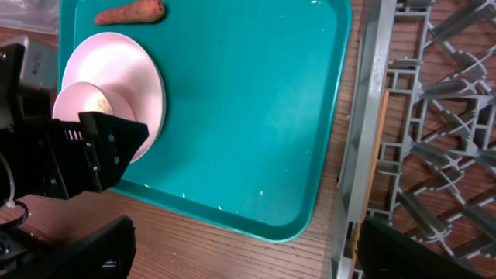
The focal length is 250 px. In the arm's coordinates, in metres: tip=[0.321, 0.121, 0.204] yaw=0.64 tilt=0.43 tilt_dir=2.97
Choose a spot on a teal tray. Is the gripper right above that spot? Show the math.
Teal tray: at (246, 54)
Going straight down, the gripper lands at: (301, 148)
Error right in the picture: about -0.068 m
Error up in the picture: about 0.109 m
Picture right, in the arm's axes = (cos(yaw), sin(yaw)) = (cos(0.64), sin(0.64)) = (0.802, 0.597)
Picture up, in the arm's axes = (-sin(yaw), cos(yaw)) = (-0.597, 0.802)
Move = error right * picture right + error up * picture up = -0.068 * (0.802, 0.597) + 0.109 * (-0.597, 0.802) = (-0.120, 0.047) m
Goal = tip + move = (0.321, 0.121) + (-0.120, 0.047) = (0.201, 0.168) m
Distance to move = sqrt((-0.120)^2 + 0.047^2) = 0.129 m
Lined up (within 0.02 m)? 0.129 >= 0.02, so no
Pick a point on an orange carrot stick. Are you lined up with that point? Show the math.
Orange carrot stick: at (143, 11)
Going straight down, the gripper lands at: (301, 148)
Error right in the picture: about -0.197 m
Error up in the picture: about 0.166 m
Picture right, in the arm's axes = (cos(yaw), sin(yaw)) = (cos(0.64), sin(0.64)) = (0.802, 0.597)
Picture up, in the arm's axes = (-sin(yaw), cos(yaw)) = (-0.597, 0.802)
Move = error right * picture right + error up * picture up = -0.197 * (0.802, 0.597) + 0.166 * (-0.597, 0.802) = (-0.257, 0.016) m
Goal = tip + move = (0.321, 0.121) + (-0.257, 0.016) = (0.064, 0.137) m
Distance to move = sqrt((-0.257)^2 + 0.016^2) = 0.257 m
Lined up (within 0.02 m)? 0.257 >= 0.02, so no
